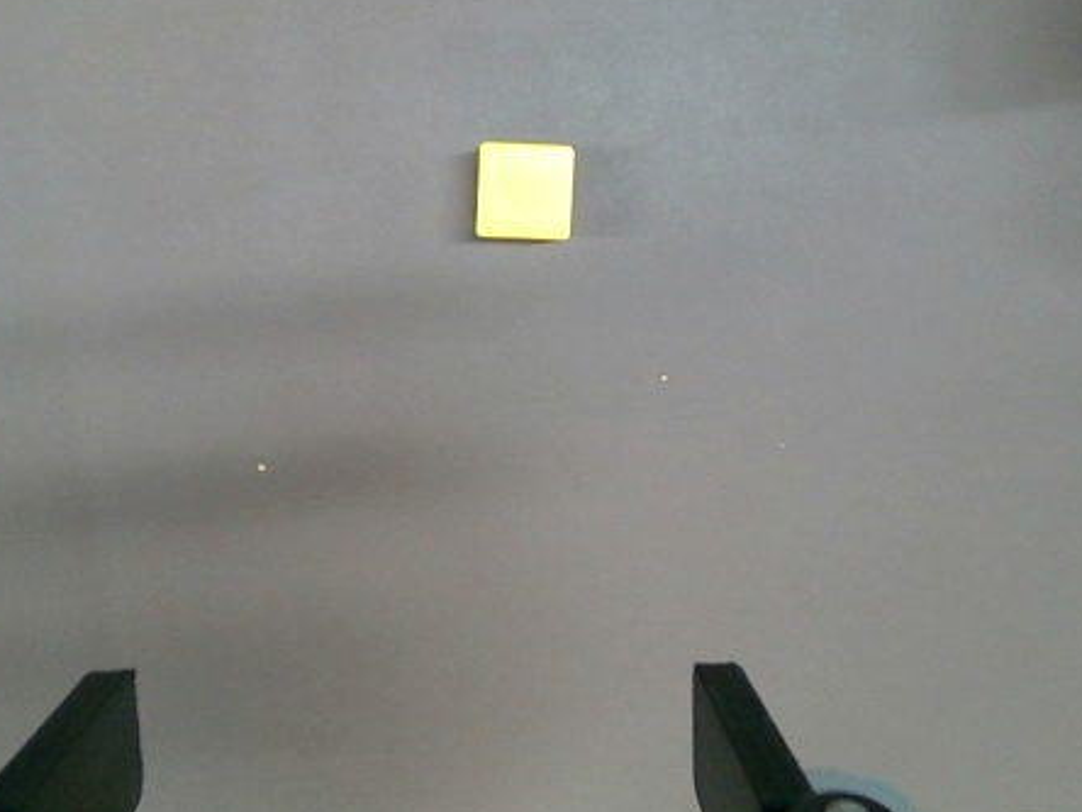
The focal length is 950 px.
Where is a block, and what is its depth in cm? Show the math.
Pixel: (525, 193)
Opposite edges: (476, 189), (576, 194)
Apparent size = √((576 - 476)² + (194 - 189)²) = 100 px
Physical size ≈ 5.3 cm
Depth = focal length · physical size / apparent size = 950 · 5.3 / 100 = 50.4 cm
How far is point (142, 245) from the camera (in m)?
0.55
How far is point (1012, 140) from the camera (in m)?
0.53
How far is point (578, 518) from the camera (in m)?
0.57
